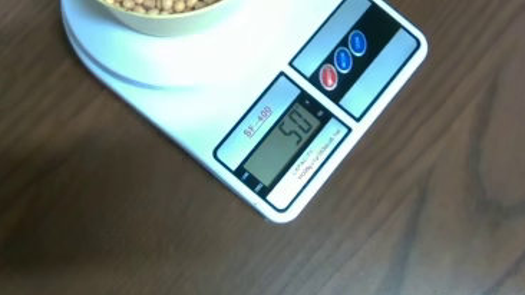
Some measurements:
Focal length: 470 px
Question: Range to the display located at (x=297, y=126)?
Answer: 278 millimeters

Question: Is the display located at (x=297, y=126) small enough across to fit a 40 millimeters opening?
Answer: Yes

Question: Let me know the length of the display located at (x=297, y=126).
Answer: 51 millimeters

